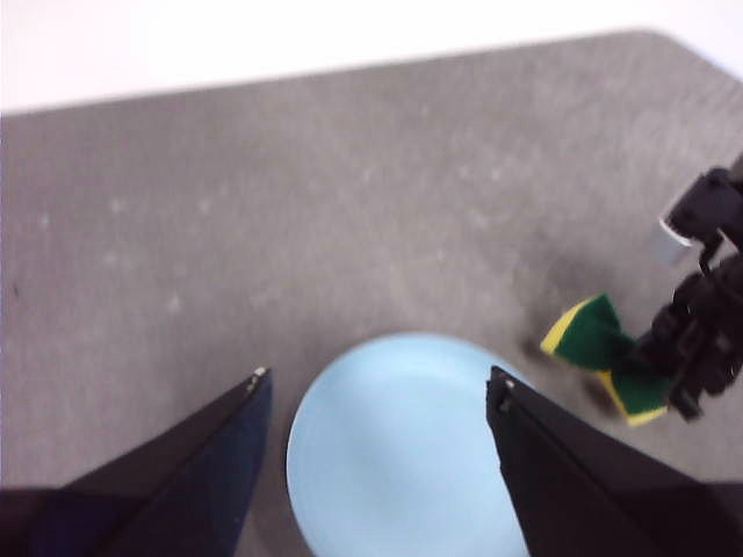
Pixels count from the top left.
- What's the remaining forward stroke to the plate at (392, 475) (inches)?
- 7.7 inches
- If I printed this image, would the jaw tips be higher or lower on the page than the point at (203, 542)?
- higher
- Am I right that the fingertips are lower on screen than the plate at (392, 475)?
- no
